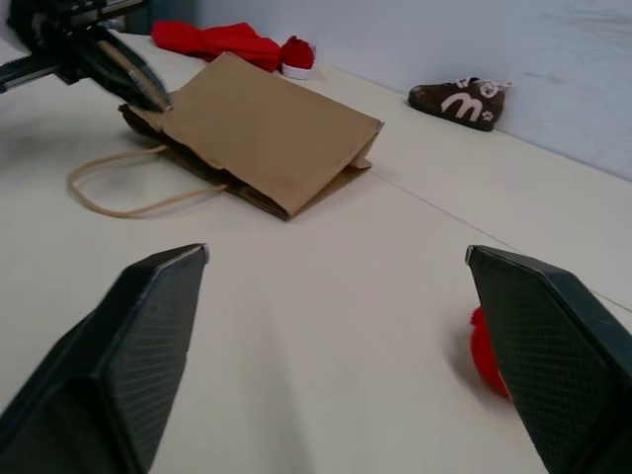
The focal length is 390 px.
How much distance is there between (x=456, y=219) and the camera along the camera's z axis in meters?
0.368

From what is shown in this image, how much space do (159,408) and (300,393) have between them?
0.415 ft

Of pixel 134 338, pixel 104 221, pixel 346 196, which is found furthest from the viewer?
pixel 346 196

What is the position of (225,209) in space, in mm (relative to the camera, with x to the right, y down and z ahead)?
(-69, -21, 315)

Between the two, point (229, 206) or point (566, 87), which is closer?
point (229, 206)

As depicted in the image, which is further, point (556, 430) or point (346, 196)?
point (346, 196)

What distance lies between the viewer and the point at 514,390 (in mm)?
79

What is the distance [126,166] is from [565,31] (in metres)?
0.665

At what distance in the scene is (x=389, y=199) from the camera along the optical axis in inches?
14.98

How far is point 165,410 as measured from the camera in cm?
7.2

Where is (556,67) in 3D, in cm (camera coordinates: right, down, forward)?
(39.5, -27.2, 62.0)

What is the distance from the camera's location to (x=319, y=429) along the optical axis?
17.2cm

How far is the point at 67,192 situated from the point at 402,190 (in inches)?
11.72

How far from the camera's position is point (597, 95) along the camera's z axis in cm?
59.7

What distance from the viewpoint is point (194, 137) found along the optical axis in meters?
0.328

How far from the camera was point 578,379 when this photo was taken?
0.200ft

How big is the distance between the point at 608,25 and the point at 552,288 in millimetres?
707

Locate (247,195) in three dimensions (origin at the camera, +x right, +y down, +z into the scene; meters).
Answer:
(-0.051, -0.033, 0.313)

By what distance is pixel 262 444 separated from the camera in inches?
6.33

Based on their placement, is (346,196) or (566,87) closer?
(346,196)

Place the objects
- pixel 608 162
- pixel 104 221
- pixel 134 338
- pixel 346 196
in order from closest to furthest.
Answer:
pixel 134 338 → pixel 104 221 → pixel 346 196 → pixel 608 162

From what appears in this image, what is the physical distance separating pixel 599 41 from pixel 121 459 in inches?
30.14

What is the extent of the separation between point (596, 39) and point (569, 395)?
71.9cm
